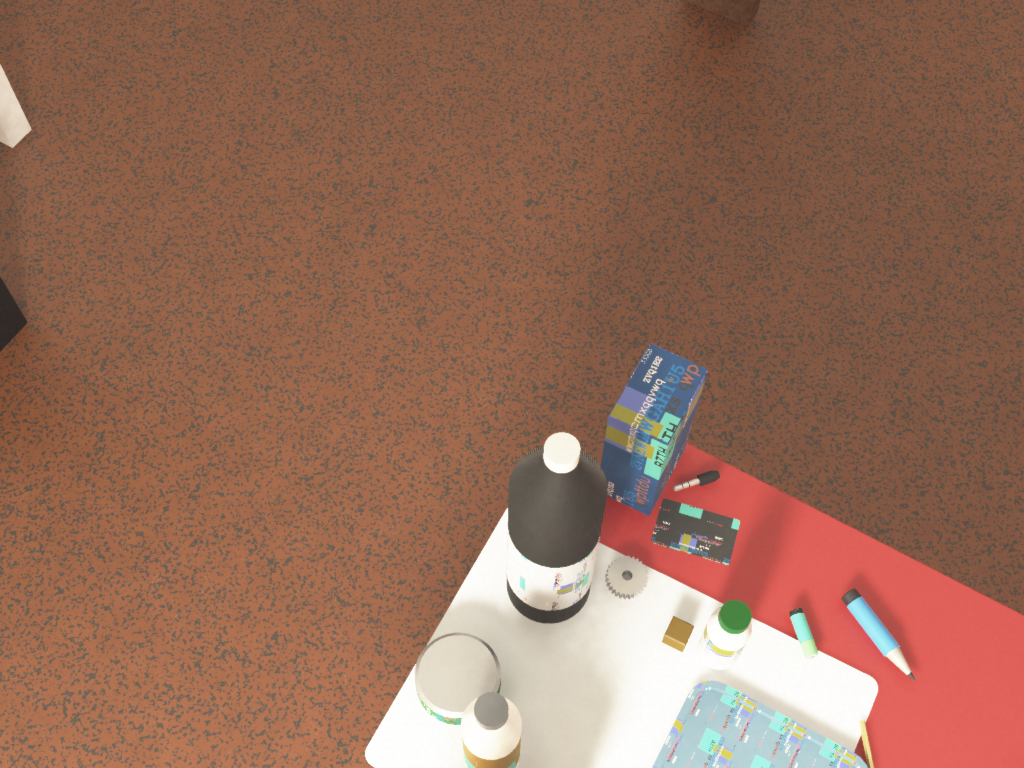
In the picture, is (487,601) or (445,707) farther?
(487,601)

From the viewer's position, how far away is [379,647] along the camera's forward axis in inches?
77.61

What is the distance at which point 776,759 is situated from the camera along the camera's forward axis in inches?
47.81

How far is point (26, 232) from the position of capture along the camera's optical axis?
7.760 ft

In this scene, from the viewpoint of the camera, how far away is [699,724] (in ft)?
4.037

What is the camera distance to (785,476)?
6.984ft

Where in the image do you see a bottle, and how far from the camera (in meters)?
[725,635], 1.191 meters

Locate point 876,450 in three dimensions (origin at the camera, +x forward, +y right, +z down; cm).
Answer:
(215.6, 62.9, 11.5)

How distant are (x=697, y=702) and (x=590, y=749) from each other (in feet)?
0.384

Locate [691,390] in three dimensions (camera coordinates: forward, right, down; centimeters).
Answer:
(122.6, 17.6, 0.6)

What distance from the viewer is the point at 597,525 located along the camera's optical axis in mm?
1108

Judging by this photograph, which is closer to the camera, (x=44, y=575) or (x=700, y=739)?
(x=700, y=739)

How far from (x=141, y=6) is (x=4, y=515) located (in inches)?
46.55

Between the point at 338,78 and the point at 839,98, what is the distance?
1.029m

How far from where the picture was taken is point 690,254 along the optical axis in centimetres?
235.8

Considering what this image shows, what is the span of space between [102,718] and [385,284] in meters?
0.896

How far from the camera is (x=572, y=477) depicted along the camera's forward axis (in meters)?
1.052

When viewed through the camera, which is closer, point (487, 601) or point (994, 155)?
point (487, 601)

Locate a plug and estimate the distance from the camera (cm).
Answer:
(699, 480), 135.9 cm
